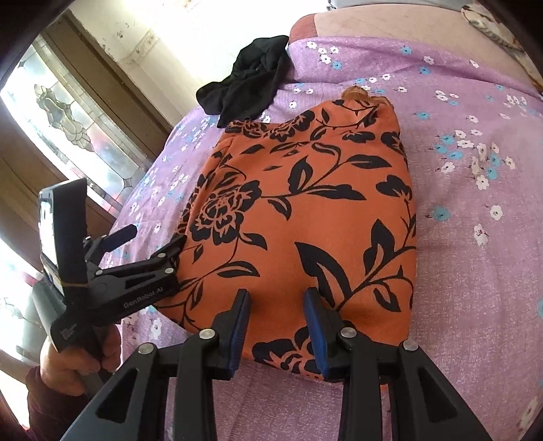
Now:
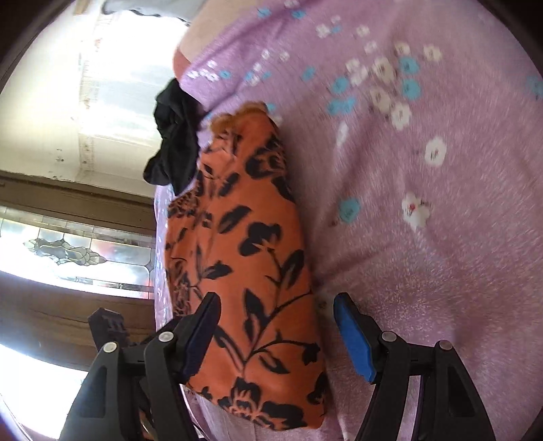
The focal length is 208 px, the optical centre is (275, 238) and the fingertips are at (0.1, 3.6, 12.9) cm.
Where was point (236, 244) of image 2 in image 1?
[372, 181]
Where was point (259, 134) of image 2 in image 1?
[394, 124]
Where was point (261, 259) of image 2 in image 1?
[398, 203]
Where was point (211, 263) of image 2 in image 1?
[332, 183]
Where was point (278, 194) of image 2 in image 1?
[407, 170]
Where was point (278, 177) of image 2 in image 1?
[405, 160]
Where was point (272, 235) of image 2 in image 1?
[407, 192]
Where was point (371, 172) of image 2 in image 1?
[459, 200]
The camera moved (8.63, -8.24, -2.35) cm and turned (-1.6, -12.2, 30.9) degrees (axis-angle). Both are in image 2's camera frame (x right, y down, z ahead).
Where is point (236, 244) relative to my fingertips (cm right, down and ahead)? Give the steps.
In image 1: (372, 181)
Lens distortion: noticeable, but triangulation still works here
Corrected for the turn = (372, 181) rotated by (1.6, 12.2, -30.9) degrees = (379, 108)
Disparity in x = 379 - 236 = 143 px
Pixels from centre = 379 - 275 = 104 px
Depth = (focal length * move right - pixels from centre * move ahead) / disparity = (208 * 8.63 - 104 * (-2.35)) / 143 = (1795.04 - (-244.4)) / 143 = 2039.44 / 143 = 14.3 cm
Right of the camera = (x - centre x) * depth / focal length = (236 - 275) * 14.3 / 208 = -2.7 cm
Down from the camera = (y - centre y) * depth / focal length = (244 - 238) * 14.3 / 208 = 0.4 cm
Offset = (right, down, depth) - fingertips = (-2.7, 0.4, 14.3) - (0.1, 3.6, 12.9) = (-2.8, -3.2, 1.4) cm
Is that point where the fingertips would close? no
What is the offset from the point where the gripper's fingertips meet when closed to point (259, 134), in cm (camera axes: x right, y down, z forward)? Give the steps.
In image 1: (394, 124)
Lens distortion: too large to triangulate
Depth ≈ 15.6 cm
Right of the camera ≈ -1.4 cm
Down from the camera ≈ -8.6 cm
Offset = (right, down, depth) - fingertips = (-1.4, -8.6, 15.6) - (0.1, 3.6, 12.9) = (-1.5, -12.2, 2.7) cm
Is that point where the fingertips would close? no
